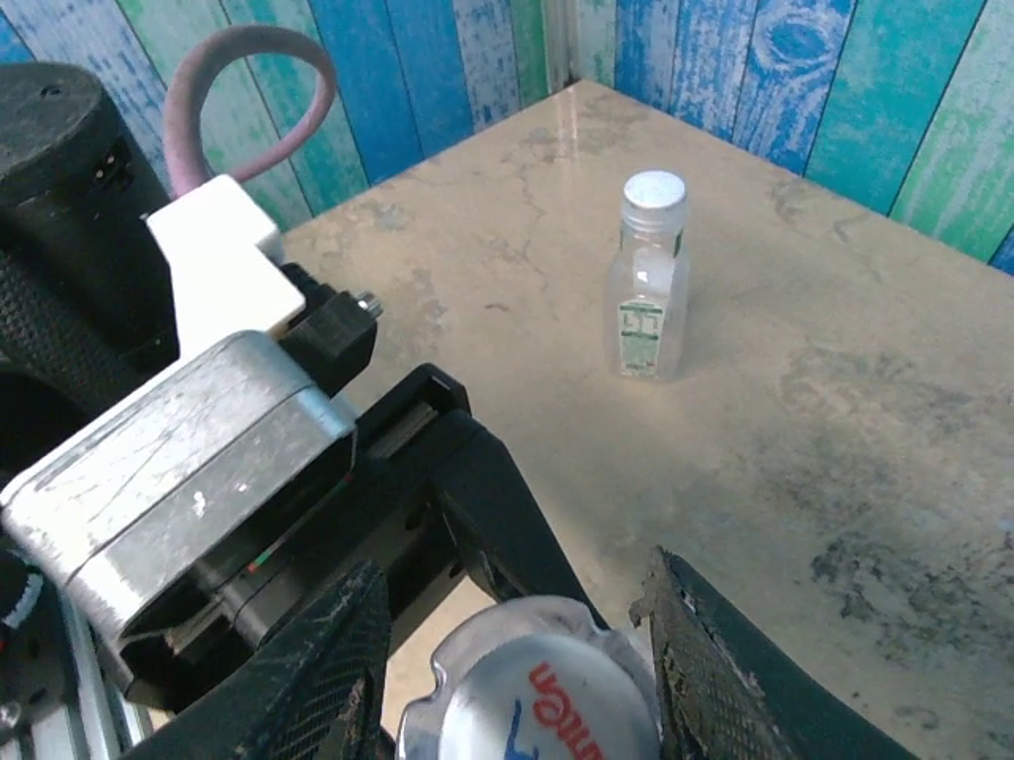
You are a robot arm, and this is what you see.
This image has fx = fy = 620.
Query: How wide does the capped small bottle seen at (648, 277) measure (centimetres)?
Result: 5.2 centimetres
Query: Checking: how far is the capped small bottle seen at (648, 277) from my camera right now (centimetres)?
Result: 41.4 centimetres
